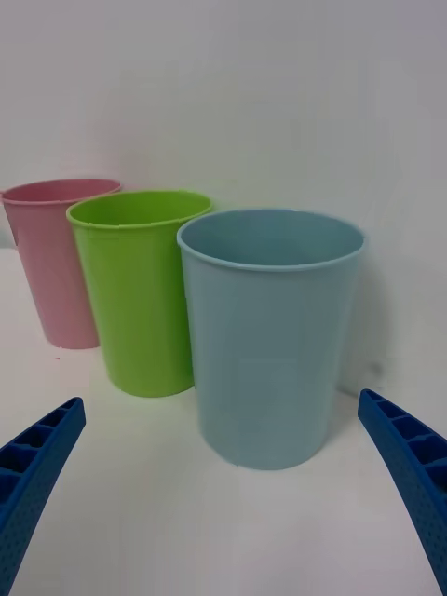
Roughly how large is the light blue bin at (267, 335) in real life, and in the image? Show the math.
Physical span ~ 26.8 cm
Edge pixels: (270, 209), (270, 470)
Apparent span = 470 - 209 = 261 px
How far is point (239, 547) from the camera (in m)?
0.30
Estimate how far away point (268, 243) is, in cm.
40.4
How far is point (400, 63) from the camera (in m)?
0.30
